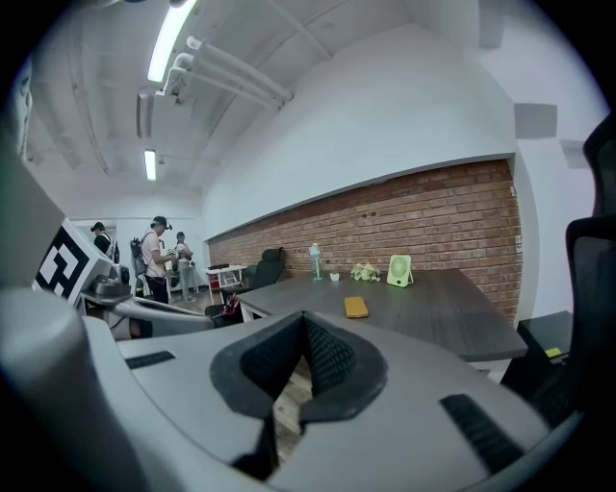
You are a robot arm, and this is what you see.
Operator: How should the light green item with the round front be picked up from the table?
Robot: Grip it gently by its sides and keep it upright so the round front isn't pressed.
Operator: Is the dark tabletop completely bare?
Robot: No, several items are on it.
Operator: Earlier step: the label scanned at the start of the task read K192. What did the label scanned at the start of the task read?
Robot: The label read K192.
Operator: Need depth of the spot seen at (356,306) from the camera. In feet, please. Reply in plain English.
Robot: In camera coordinates, the spot seen at (356,306) has a depth of 1.7 ft.
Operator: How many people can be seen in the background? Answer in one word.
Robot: Three
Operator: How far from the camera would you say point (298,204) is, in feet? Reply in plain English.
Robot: Measured from the camera, point (298,204) is 4.7 ft away.
